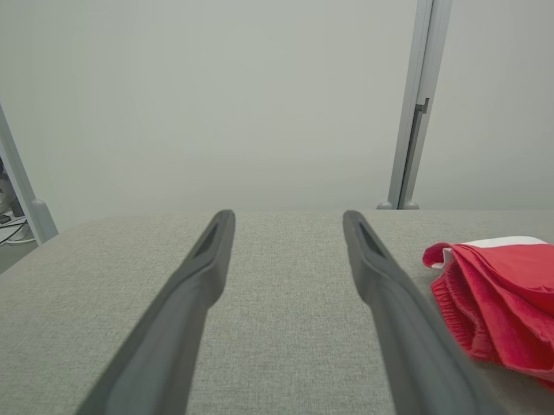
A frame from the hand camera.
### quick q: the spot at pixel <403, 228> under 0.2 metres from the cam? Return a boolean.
False

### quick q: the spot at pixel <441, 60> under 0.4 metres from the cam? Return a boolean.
False

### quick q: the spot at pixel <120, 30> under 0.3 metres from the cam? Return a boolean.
False

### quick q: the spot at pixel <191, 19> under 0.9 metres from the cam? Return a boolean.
True

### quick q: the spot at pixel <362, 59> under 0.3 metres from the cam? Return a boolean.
False

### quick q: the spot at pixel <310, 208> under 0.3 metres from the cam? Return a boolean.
False

